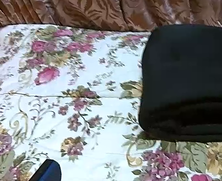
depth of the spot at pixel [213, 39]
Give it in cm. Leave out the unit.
32.2
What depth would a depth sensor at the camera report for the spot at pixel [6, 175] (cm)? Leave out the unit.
22.6
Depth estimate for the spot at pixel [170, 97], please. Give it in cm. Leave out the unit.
22.1
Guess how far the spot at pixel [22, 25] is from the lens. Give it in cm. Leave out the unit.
59.7
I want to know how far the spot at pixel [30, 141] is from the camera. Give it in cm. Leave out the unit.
27.2
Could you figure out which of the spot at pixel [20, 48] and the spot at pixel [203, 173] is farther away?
spot at pixel [20, 48]
